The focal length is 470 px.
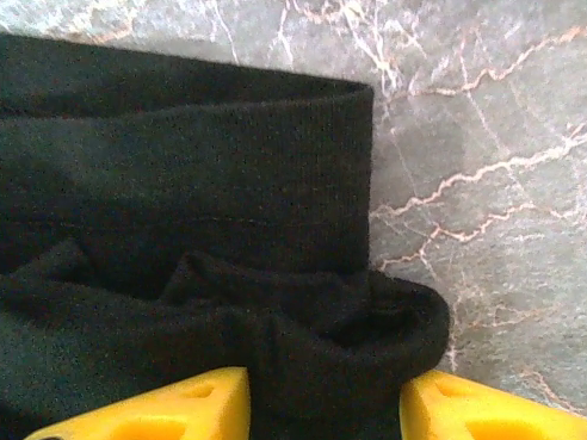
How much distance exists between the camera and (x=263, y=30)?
0.090 meters

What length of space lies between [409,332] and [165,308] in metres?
0.047

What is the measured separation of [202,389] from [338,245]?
0.035 meters

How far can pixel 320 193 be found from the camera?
8.8cm

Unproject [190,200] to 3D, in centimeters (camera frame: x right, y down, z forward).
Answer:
(-2.0, -0.4, 9.2)

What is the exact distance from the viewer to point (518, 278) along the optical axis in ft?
0.292

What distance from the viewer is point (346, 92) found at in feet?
0.286

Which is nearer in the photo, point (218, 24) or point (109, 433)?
point (109, 433)

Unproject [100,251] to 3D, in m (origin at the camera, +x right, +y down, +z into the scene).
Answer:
(-0.040, 0.006, 0.099)

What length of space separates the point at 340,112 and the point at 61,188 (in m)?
0.058

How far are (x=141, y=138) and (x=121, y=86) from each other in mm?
13

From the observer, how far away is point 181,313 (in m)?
0.091

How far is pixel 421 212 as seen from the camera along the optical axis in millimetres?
90

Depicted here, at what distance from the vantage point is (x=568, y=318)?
88 mm

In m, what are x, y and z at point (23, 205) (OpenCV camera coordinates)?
(-0.056, -0.003, 0.100)

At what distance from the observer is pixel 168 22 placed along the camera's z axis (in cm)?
9.3

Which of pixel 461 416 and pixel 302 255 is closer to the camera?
pixel 461 416

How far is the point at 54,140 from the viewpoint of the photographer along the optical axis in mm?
95

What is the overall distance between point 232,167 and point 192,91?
0.69 inches
